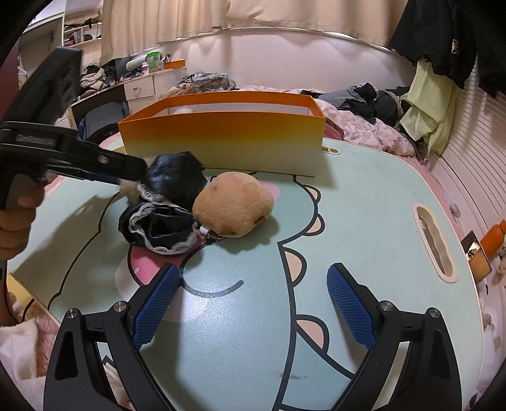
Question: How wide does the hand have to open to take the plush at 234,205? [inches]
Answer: 1.9 in

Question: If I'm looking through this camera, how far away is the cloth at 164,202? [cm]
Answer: 12.3 cm

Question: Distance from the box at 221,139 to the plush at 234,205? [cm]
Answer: 8.7 cm

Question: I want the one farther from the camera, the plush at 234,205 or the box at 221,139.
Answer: the box

